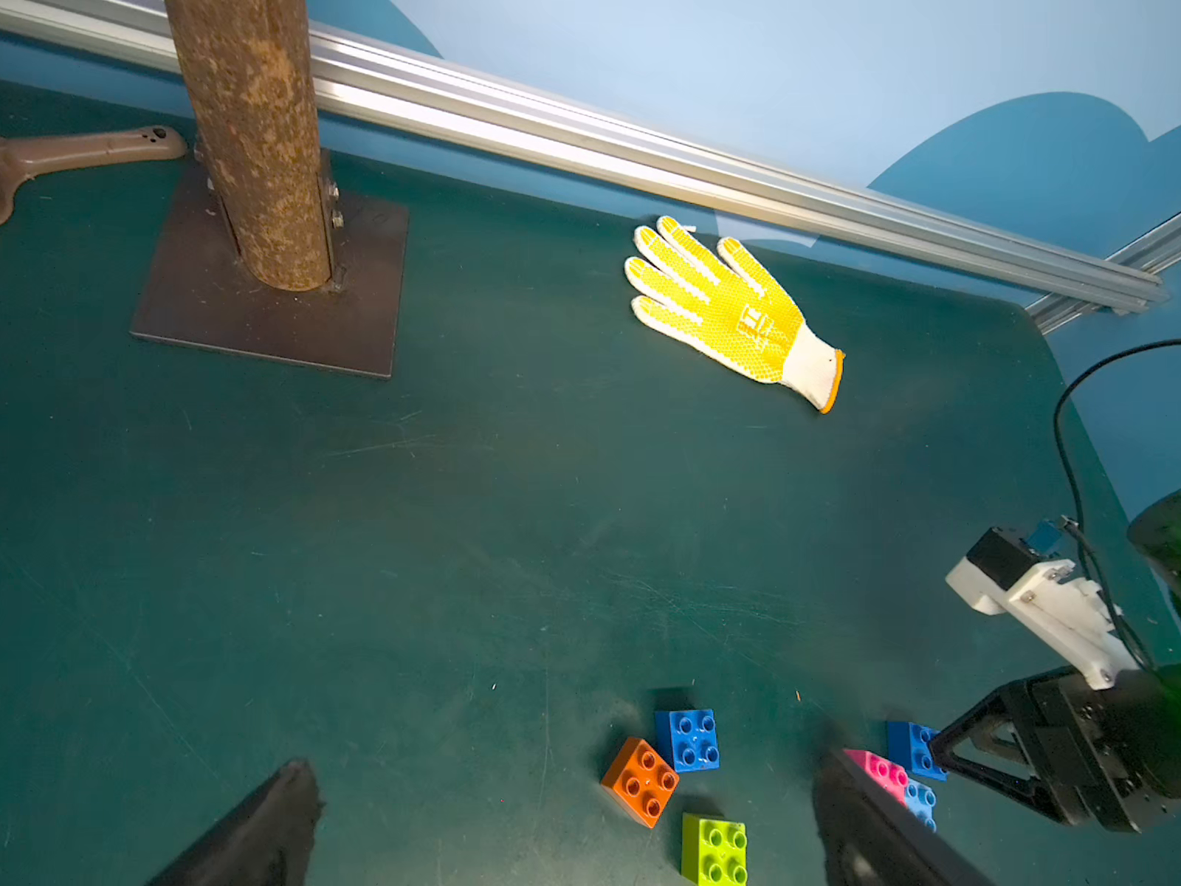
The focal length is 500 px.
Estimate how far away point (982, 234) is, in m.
0.491
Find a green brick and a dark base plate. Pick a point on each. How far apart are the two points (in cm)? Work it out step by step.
Green brick: at (715, 841), depth ≈ 28.3 cm
Dark base plate: at (208, 306), depth ≈ 30.6 cm
Offset across the image ≈ 42.4 cm
Depth offset = 30.6 − 28.3 = 2.3 cm
Total distance = √(offset across the image² + depth offset²) = √(42.4² + 2.3²) = 42.5 cm
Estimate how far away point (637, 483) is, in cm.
36.3
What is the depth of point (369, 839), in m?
0.246
